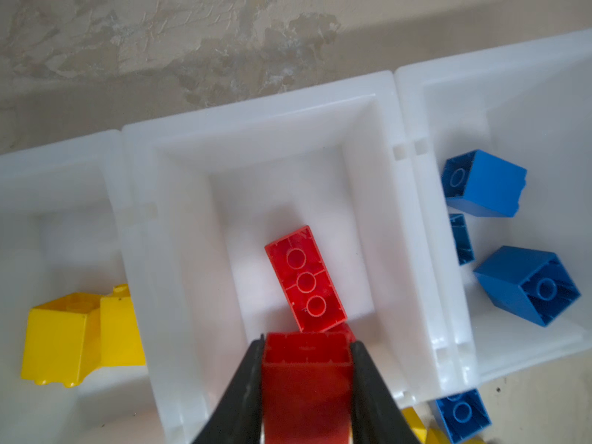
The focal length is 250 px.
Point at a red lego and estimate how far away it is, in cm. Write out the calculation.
Position in the image: (294, 255)
Edges: (284, 291), (327, 273)
Apparent size = sqrt((327 - 284)^2 + (291 - 273)^2) = 47 px
True size ≈ 3.0 cm
Distance = focal length * true size / apparent size = 250 * 3.0 / 47 = 16.0 cm
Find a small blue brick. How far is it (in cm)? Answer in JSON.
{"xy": [524, 278], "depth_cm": 15.6}
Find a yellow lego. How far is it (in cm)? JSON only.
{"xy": [62, 343], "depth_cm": 14.0}
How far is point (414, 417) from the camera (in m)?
0.17
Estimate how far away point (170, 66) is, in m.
0.18
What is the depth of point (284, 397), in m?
0.08
